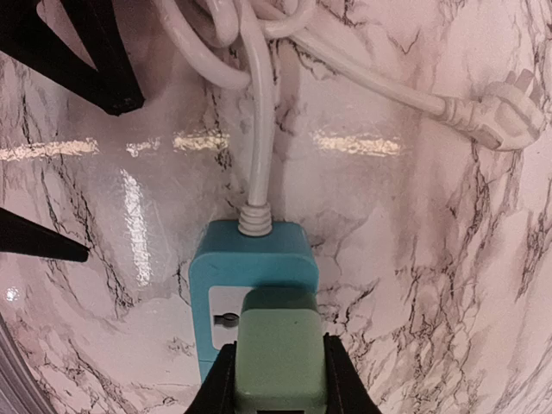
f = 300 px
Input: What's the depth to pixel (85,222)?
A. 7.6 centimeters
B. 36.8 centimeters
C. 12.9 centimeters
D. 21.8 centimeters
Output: C.
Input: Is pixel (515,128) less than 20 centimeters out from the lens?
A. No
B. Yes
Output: B.
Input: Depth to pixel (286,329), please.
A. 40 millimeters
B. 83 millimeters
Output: B.
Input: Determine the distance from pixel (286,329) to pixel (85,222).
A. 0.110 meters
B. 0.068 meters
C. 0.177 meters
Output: A.
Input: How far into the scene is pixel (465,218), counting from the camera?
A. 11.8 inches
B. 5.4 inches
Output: B.
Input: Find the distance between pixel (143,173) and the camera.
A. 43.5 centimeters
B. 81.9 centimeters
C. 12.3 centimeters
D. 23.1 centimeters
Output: C.
